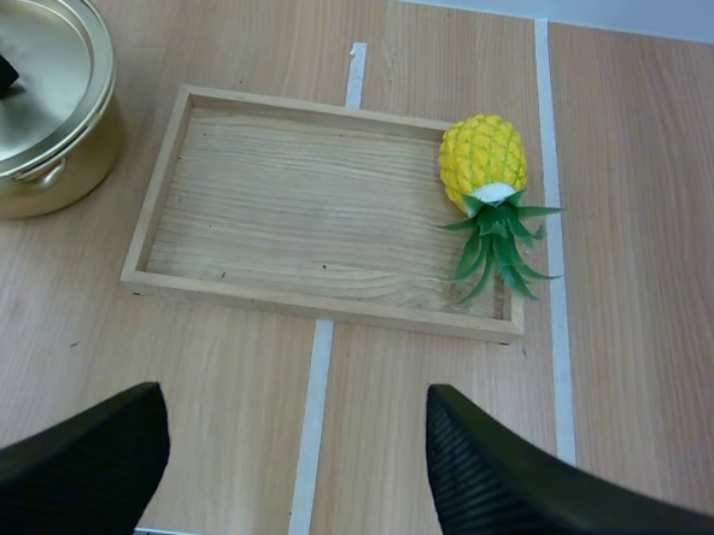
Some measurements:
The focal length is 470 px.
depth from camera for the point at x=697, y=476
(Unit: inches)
It's about 12.0 inches away.
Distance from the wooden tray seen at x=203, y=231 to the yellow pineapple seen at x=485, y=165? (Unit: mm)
195 millimeters
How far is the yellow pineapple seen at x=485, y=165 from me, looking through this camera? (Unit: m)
Depth: 0.299 meters.
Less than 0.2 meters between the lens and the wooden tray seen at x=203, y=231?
Nope
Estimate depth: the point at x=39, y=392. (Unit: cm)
Roughly 28.6 centimeters.
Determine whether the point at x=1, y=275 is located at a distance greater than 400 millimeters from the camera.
Nope
